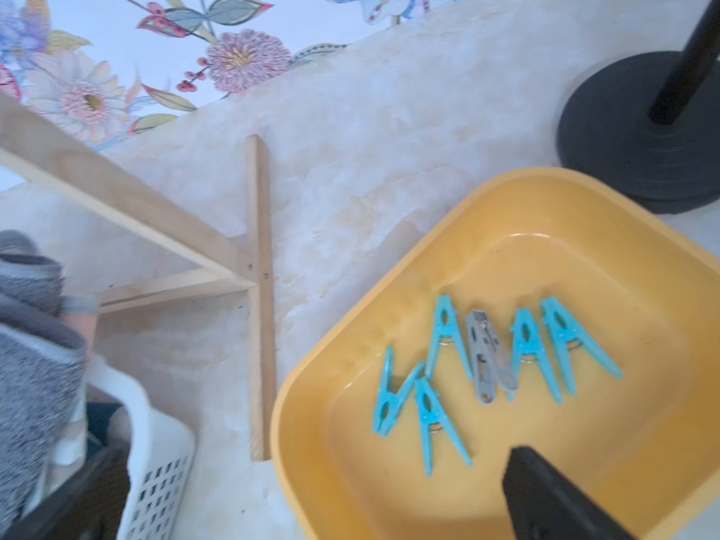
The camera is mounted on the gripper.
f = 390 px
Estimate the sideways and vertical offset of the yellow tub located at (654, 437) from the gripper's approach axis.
right: 0.190 m; down: 0.095 m
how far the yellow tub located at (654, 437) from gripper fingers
0.232 m
